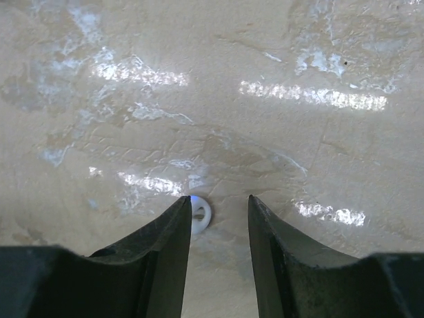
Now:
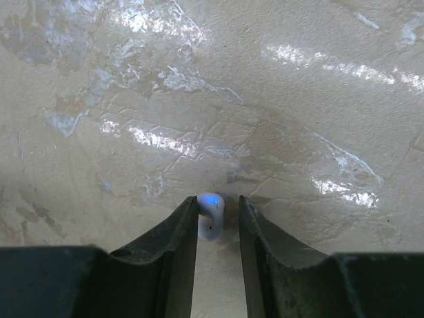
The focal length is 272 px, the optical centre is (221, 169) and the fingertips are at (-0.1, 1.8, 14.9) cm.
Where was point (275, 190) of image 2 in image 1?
[227, 188]
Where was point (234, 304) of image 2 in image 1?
[208, 295]
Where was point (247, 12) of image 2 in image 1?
[189, 58]
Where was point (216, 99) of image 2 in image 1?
[174, 123]
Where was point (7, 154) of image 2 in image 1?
[5, 187]
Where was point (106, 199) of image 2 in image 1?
[92, 216]
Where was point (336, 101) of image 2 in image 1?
[261, 114]
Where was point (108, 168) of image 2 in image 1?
[92, 188]
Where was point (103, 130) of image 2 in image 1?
[86, 157]
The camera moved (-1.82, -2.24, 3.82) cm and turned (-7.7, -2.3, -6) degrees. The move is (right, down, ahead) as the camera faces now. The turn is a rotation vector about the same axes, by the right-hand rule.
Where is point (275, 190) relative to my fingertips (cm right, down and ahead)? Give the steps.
In image 1: (227, 188)
Lens distortion: small
Corrected for the turn = (227, 188) rotated by (7.7, 2.3, 6) degrees = (238, 153)
Shift in x = 238 − 275 = -37 px
Pixels from centre = 238 − 221 = 17 px
Depth = (focal length × move right − pixels from centre × move ahead) ÷ shift = (272 × (-1.82) − 17 × 3.82) ÷ (-37) = (-495.04 − 64.94) ÷ (-37) = -559.98 ÷ (-37) = 15.1 cm
Right of the camera = (x − centre x) × depth ÷ focal length = (275 − 221) × 15.1 ÷ 272 = 3.0 cm
Down from the camera = (y − centre y) × depth ÷ focal length = (190 − 169) × 15.1 ÷ 272 = 1.2 cm
Offset = (right, down, depth) − fingertips = (3.0, 1.2, 15.1) − (-0.1, 1.8, 14.9) = (3.1, -0.6, 0.2) cm
Between the fingers? maybe
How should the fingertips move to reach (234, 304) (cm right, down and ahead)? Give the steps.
In image 1: (208, 295)
Lens distortion: small
Corrected for the turn = (208, 295) rotated by (7.7, 2.3, 6) degrees = (209, 251)
Shift in y = 251 − 304 = -53 px
Pixels from centre = 251 − 169 = 82 px
Depth = (focal length × move down − pixels from centre × move ahead) ÷ shift = (272 × (-2.24) − 82 × 3.82) ÷ (-53) = (-609.28 − 313.24) ÷ (-53) = -922.52 ÷ (-53) = 17.4 cm
Right of the camera = (x − centre x) × depth ÷ focal length = (234 − 221) × 17.4 ÷ 272 = 0.8 cm
Down from the camera = (y − centre y) × depth ÷ focal length = (304 − 169) × 17.4 ÷ 272 = 8.6 cm
Offset = (right, down, depth) − fingertips = (0.8, 8.6, 17.4) − (-0.1, 1.8, 14.9) = (0.9, 6.8, 2.5) cm
Between the fingers? no
